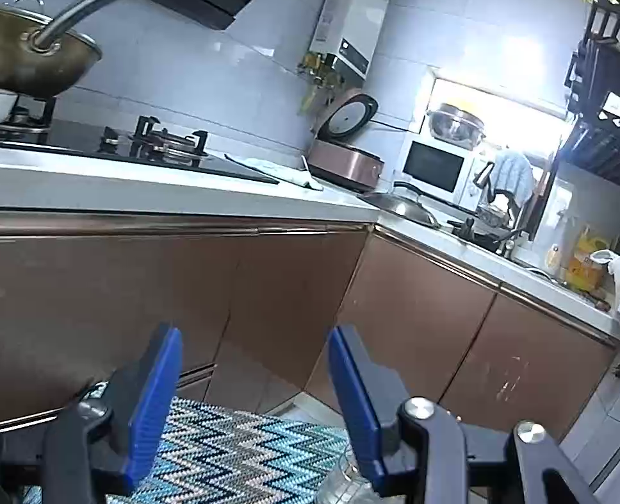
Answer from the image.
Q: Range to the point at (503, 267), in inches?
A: ~41in
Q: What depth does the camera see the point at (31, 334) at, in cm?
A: ~40cm
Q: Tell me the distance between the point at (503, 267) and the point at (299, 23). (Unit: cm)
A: ~116cm
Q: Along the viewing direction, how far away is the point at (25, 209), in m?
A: ~0.33m
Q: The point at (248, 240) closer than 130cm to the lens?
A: Yes
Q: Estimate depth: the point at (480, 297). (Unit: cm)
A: ~109cm
